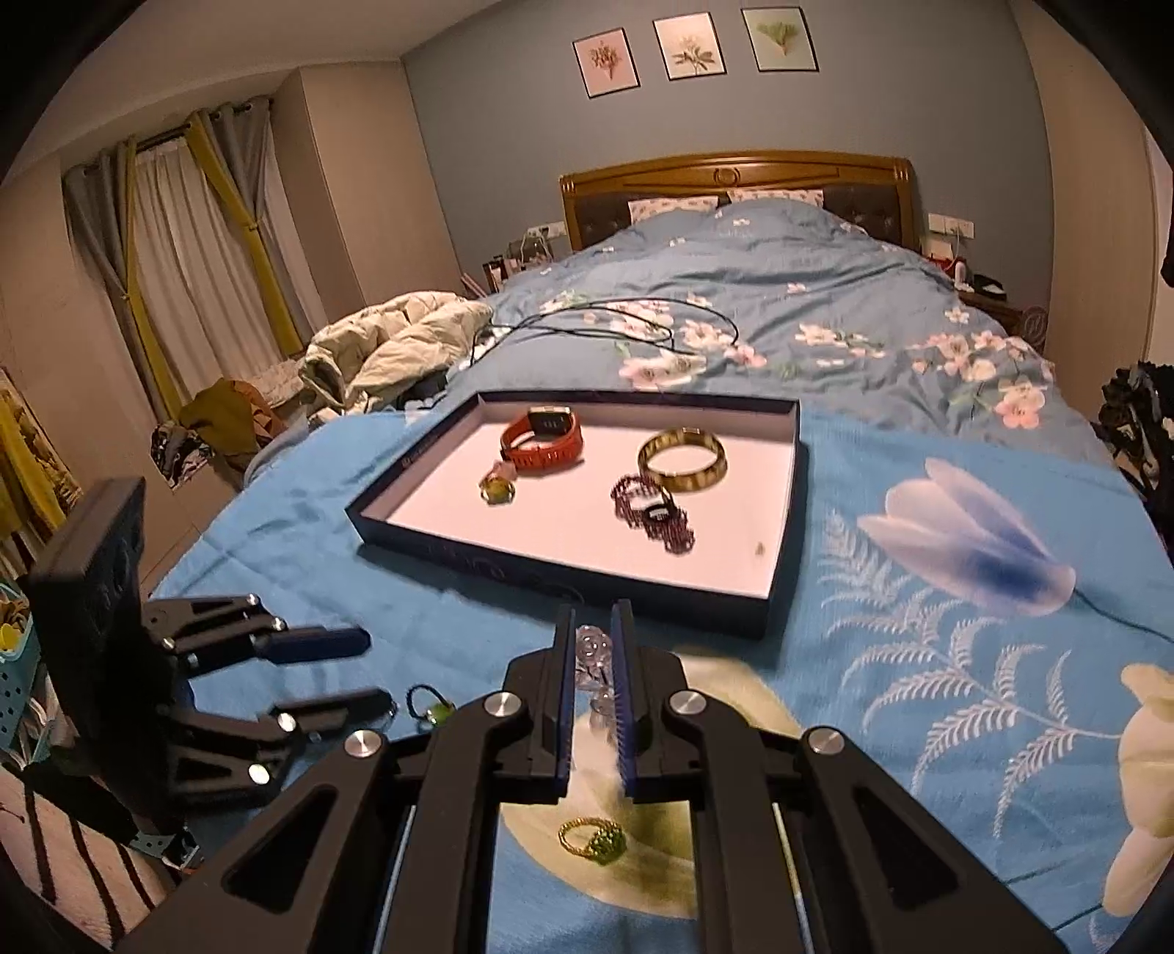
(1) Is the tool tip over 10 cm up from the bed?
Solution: Nope.
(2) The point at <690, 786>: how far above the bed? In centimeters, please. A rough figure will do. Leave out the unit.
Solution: 11
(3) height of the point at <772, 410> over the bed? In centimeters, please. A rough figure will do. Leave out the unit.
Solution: 2
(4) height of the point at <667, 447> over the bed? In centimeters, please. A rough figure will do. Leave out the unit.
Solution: 0
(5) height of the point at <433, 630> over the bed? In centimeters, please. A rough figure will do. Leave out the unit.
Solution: 0
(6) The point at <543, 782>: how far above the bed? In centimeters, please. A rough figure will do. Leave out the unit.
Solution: 12
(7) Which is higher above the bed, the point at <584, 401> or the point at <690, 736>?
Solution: point at <690, 736>
